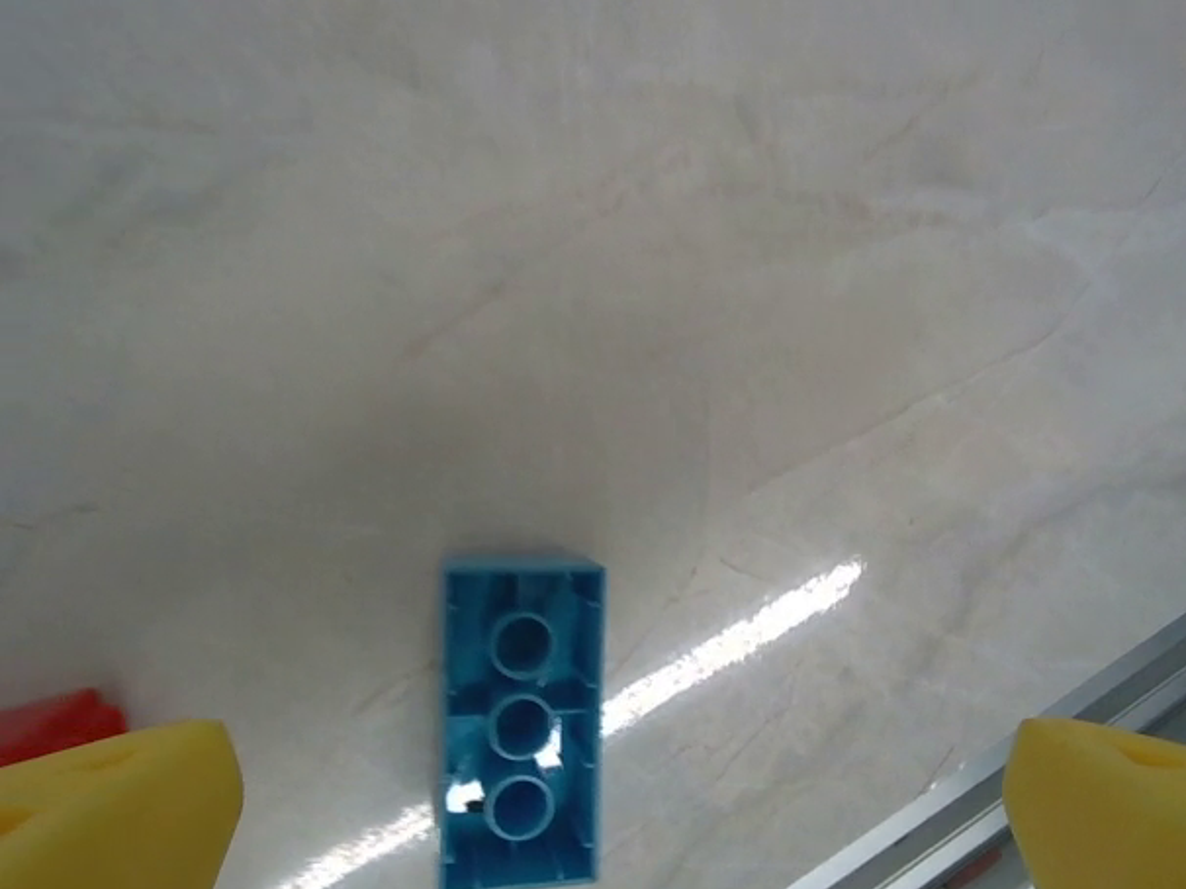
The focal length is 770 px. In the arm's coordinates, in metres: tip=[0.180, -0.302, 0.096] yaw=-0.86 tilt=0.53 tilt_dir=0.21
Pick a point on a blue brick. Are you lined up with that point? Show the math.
Blue brick: pixel (523, 619)
Going straight down, the gripper lands at: (537, 654)
Gap right in the image ≈ -0.002 m
Gap up in the image ≈ 0.007 m
Image right, in the arm's axes = (cos(yaw), sin(yaw)) = (cos(-0.86), sin(-0.86)) = (0.652, -0.758)
Image up, in the arm's axes = (-sin(yaw), cos(yaw)) = (0.758, 0.652)
Move = gap right × image right + gap up × image up = -0.002 × (0.652, -0.758) + 0.007 × (0.758, 0.652) = (0.004, 0.006) m
New position = tip + move = (0.180, -0.302) + (0.004, 0.006) = (0.184, -0.296) m
Distance to move = √(0.004² + 0.006²) = 0.007 m
Lined up (within 0.02 m)? 0.007 < 0.02, so yes
